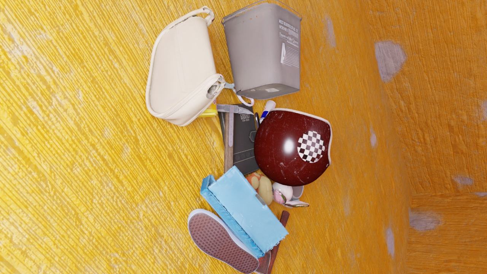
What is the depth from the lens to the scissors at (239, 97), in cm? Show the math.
Opposite edges: (224, 83), (253, 105)
Real size across the line of sight ≈ 10.4 cm
Size in the image = √((253 - 224)² + (105 - 83)²) = 36 px
Focal length ≈ 350 px
Distance = focal length · real size / size in the image = 350 · 10.4 / 36 = 101.1 cm
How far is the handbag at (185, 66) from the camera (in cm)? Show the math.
Opposite edges: (185, 14), (185, 125)
Real size across the line of sight ≈ 24.7 cm
Size in the image = 125 - 14 = 111 px
Distance = focal length · real size / size in the image = 350 · 24.7 / 111 = 77.9 cm
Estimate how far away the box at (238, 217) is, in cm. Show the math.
Opposite edges: (209, 175), (271, 249)
Real size across the line of sight ≈ 24.1 cm
Size in the image = √((271 - 209)² + (249 - 175)²) = 97 px
Distance = focal length · real size / size in the image = 350 · 24.1 / 97 = 87.0 cm
